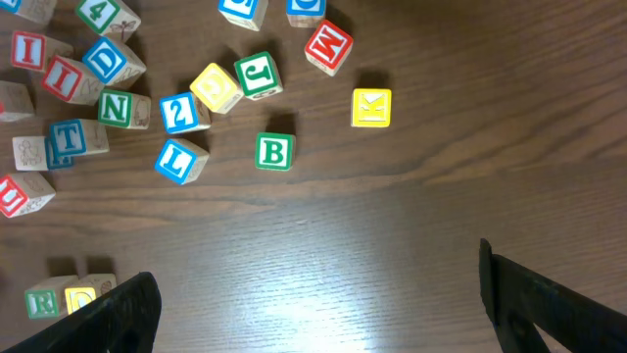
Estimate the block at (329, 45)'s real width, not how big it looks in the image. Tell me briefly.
About 3.2 cm.
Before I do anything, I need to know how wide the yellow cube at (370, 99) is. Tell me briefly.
About 3.1 cm.
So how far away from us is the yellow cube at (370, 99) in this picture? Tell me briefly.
About 25.9 cm.
